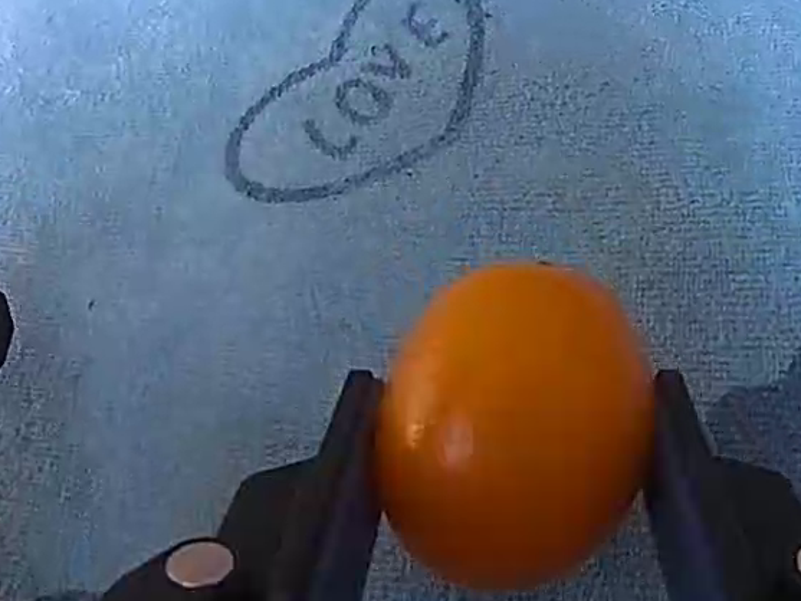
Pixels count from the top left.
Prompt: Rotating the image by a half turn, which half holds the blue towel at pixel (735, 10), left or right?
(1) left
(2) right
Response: 1

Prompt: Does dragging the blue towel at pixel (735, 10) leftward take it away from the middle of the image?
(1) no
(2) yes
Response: 1

